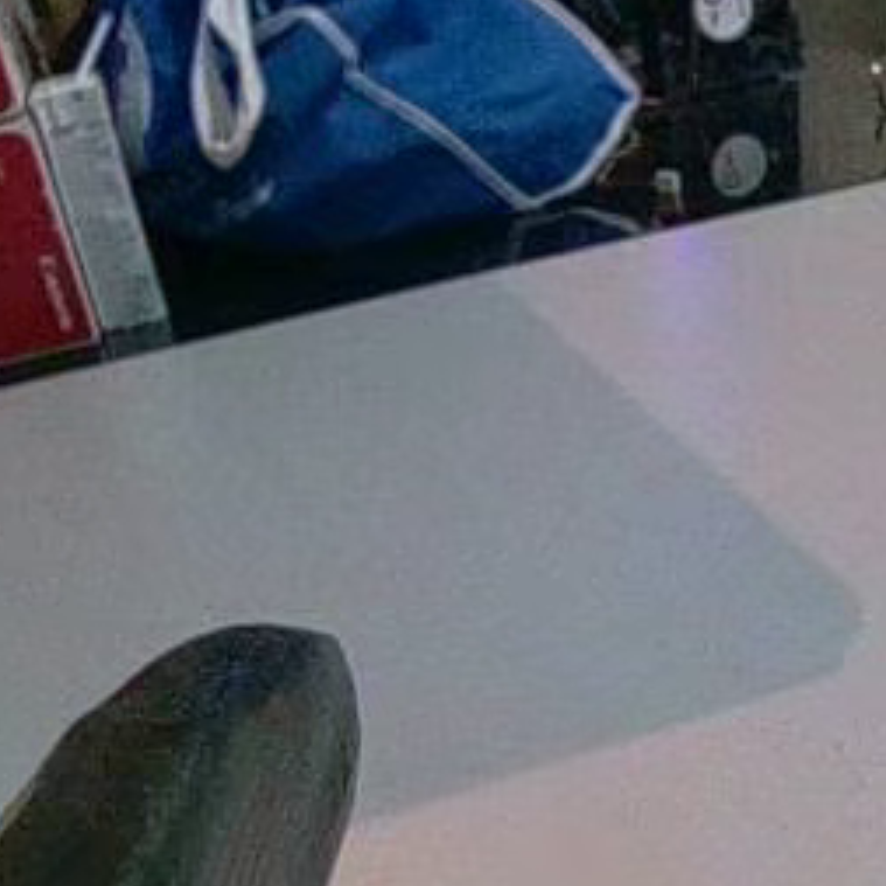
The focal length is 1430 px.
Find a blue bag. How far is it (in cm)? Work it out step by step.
Pixel: (334, 75)
Edges: (106, 5), (555, 5)
Apparent size = 555 - 106 = 449 px
Physical size ~ 23.8 cm
Depth = focal length * physical size / apparent size = 1430 * 23.8 / 449 = 75.8 cm
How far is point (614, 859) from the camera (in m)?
0.282
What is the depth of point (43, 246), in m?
0.649
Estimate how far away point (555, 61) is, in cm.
78.7
